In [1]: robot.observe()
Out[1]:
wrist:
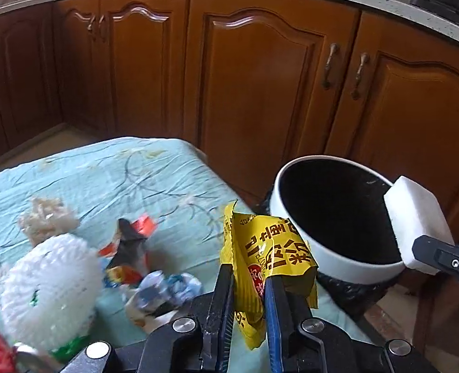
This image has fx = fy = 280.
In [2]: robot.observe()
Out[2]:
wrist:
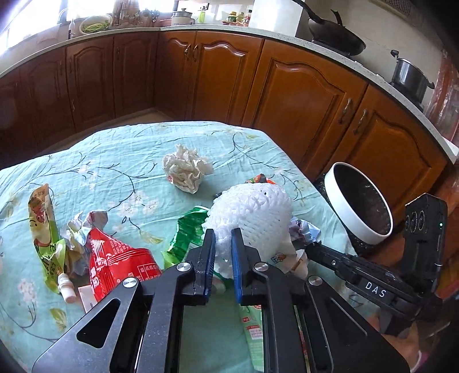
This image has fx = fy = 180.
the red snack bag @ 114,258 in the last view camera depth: 4 inches.
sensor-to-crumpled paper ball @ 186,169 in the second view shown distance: 9 inches.
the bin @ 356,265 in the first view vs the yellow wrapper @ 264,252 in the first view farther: The bin.
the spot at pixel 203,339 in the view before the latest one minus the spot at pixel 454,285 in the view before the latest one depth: -21 inches.
